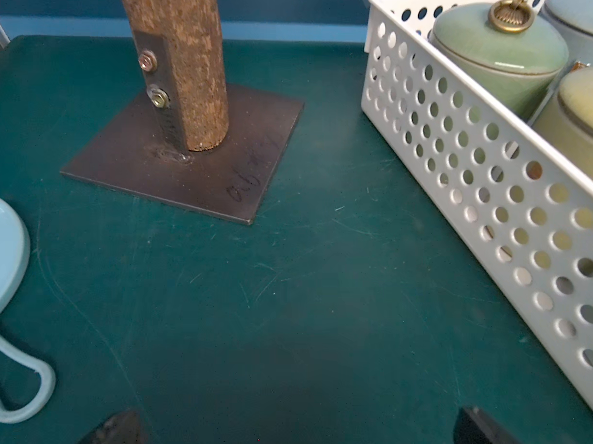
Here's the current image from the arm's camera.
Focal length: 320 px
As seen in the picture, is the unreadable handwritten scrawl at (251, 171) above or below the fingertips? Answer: above
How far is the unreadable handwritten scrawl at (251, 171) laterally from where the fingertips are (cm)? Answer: left: 3.5 cm
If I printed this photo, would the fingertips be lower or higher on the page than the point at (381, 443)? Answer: higher
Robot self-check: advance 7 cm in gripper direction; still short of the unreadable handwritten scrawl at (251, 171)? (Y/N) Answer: Y
